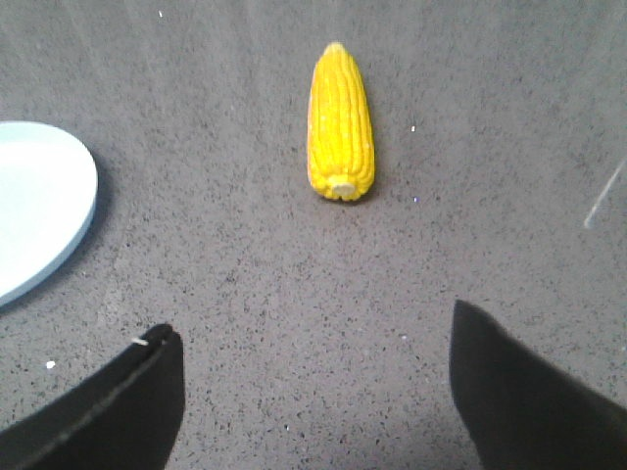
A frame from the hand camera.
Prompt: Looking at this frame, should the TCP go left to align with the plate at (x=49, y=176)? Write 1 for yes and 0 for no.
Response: 1

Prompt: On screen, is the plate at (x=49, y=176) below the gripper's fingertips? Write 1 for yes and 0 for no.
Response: 0.

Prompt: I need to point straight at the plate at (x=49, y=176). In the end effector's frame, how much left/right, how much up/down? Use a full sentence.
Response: Aligning the claw with the plate at (x=49, y=176) in the gripper frame takes 8.4 inches left and 1.2 inches down.

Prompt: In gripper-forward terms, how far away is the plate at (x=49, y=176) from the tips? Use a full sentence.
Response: The forward distance from the fingertips along the gripper's pointing direction to the plate at (x=49, y=176) is 10.9 inches.

